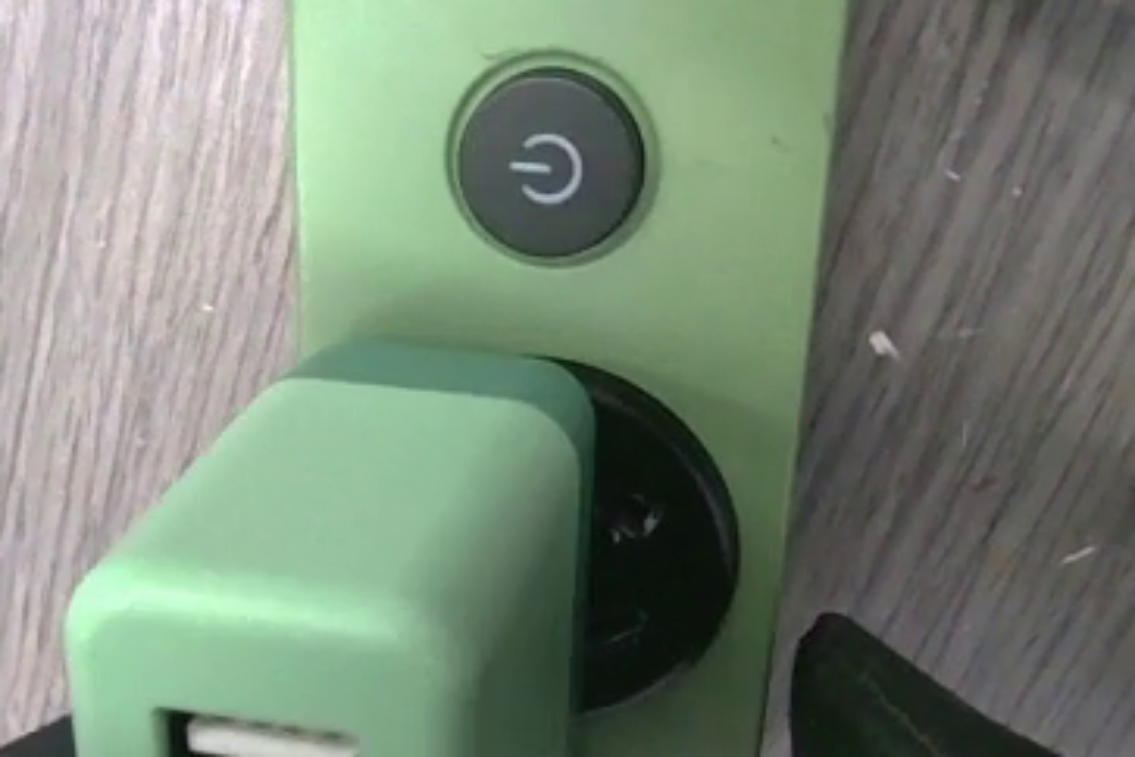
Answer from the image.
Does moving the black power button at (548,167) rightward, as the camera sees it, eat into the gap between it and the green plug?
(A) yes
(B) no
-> B
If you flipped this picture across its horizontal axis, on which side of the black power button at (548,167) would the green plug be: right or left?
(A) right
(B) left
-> B
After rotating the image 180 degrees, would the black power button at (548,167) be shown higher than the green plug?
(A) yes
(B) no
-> B
